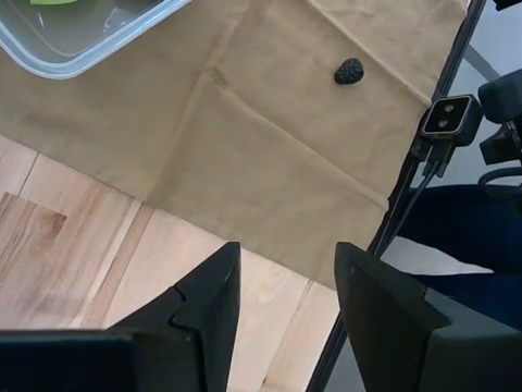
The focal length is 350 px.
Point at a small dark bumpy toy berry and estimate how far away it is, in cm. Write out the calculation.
Location: (350, 71)
Endpoints: (336, 71), (363, 71)
Size in pixels = 363 - 336 = 27 px
Physical size ≈ 2.6 cm
Distance from the camera = focal length · physical size / size in pixels = 350 · 2.6 / 27 = 33.7 cm
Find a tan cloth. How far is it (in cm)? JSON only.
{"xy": [210, 120], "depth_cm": 30.0}
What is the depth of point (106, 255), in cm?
27.7
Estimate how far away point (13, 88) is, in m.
0.245
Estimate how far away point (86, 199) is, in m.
0.268
